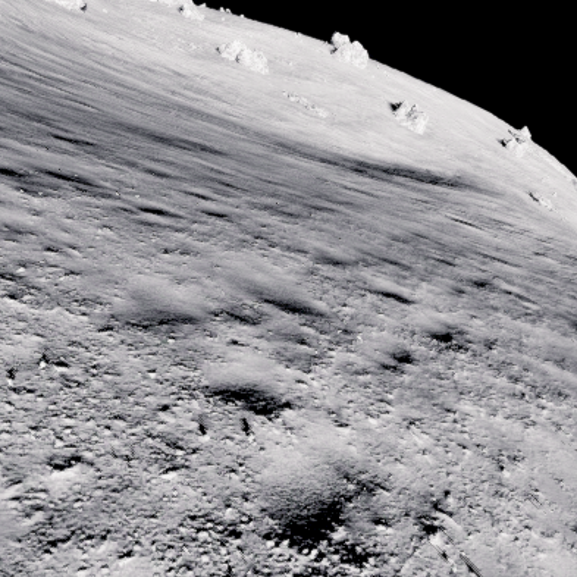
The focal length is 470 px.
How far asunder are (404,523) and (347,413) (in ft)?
3.29

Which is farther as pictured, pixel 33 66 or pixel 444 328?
pixel 33 66

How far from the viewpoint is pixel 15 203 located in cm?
545

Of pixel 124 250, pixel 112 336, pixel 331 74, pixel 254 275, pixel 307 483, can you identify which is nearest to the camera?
pixel 307 483

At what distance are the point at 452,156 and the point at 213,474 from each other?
6651cm

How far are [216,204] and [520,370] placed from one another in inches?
221

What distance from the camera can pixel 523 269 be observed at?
44.9ft

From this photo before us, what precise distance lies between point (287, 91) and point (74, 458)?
59585 mm

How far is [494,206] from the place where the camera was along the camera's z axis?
30851 millimetres

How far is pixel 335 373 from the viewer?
4.58m

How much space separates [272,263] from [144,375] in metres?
3.37

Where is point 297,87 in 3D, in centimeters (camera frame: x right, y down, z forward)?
(117, -2673, 5984)

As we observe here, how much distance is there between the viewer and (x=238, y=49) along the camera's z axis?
58.9 m

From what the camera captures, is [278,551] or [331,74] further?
[331,74]

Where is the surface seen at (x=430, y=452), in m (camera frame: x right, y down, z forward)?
(1.18, 1.34, 4.04)

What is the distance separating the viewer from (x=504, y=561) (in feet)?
10.8

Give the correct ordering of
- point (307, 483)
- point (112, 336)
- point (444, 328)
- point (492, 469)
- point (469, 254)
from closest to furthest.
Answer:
1. point (307, 483)
2. point (112, 336)
3. point (492, 469)
4. point (444, 328)
5. point (469, 254)

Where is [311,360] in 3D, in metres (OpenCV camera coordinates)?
(0.23, 0.67, 4.63)

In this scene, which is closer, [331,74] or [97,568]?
[97,568]

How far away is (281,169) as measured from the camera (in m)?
16.5

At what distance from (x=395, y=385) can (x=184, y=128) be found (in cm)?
1691

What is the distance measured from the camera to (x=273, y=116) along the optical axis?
45.8 metres

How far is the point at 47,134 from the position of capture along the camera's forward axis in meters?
9.31
